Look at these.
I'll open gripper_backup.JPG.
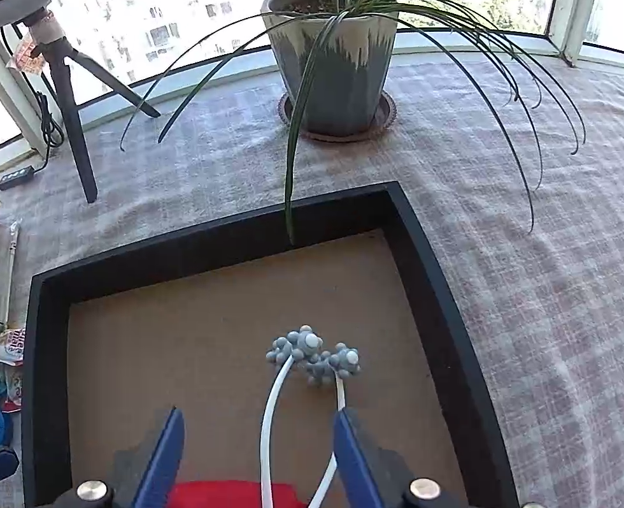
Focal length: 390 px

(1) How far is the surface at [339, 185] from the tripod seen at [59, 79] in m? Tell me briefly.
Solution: roughly 0.307 metres
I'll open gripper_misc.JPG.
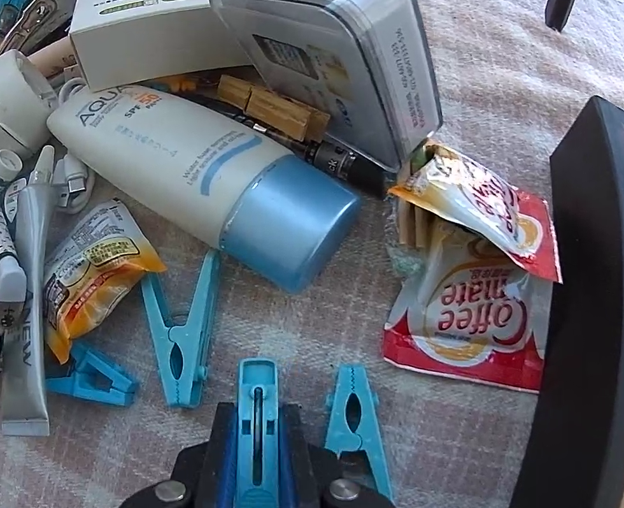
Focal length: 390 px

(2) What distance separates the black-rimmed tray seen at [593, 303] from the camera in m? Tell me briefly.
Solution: Approximately 0.098 metres.
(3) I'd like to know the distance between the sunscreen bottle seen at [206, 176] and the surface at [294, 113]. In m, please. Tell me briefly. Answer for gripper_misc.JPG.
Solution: About 0.038 metres apart.
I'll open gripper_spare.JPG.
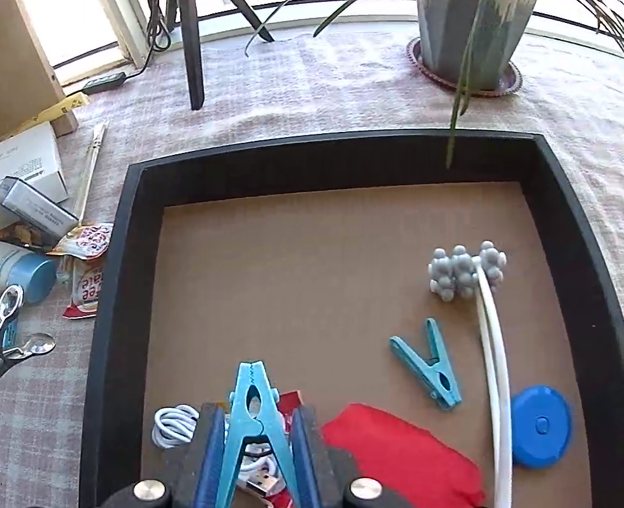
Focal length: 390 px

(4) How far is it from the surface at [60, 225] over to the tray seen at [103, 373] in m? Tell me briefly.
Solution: Just about 0.148 metres.
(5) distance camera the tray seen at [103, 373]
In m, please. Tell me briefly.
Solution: 0.182 metres from the camera.
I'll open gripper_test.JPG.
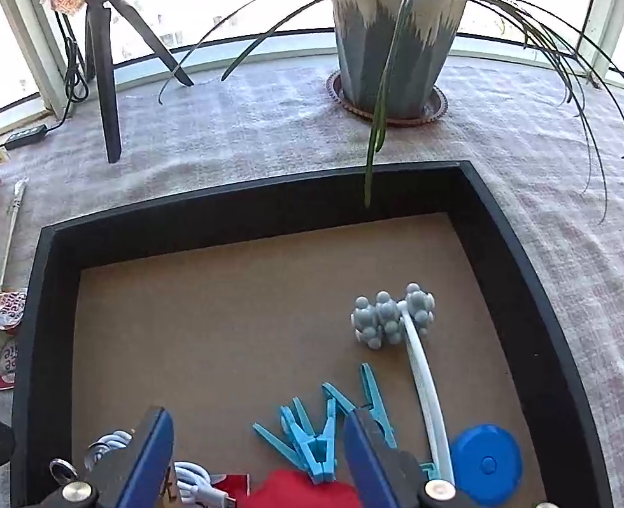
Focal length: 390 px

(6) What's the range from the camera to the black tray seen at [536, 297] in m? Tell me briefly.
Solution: Close to 0.207 metres.
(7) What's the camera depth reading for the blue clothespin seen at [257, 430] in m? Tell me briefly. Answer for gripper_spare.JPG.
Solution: 0.104 metres from the camera.
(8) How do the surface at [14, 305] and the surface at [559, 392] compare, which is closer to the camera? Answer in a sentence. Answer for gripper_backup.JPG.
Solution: It looks like the surface at [559, 392] is nearer.
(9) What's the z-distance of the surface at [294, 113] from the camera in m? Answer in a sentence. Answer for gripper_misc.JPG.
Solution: I'd say 0.129 metres.
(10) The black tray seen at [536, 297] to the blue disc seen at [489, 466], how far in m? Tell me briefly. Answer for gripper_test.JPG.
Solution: roughly 0.101 metres
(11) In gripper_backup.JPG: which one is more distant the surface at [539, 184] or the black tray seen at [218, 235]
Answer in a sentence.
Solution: The surface at [539, 184] is the more distant one.
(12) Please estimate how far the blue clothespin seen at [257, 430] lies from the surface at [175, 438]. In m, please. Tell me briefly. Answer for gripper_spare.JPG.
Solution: Somewhere around 0.110 metres.
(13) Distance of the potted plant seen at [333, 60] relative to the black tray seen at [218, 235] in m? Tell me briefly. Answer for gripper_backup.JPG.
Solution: About 0.187 metres.
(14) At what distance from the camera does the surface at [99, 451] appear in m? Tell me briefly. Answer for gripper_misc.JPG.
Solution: Roughly 0.116 metres from the viewpoint.
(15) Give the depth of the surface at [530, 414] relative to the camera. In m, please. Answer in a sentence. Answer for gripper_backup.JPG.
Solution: The surface at [530, 414] sits about 0.245 metres away.
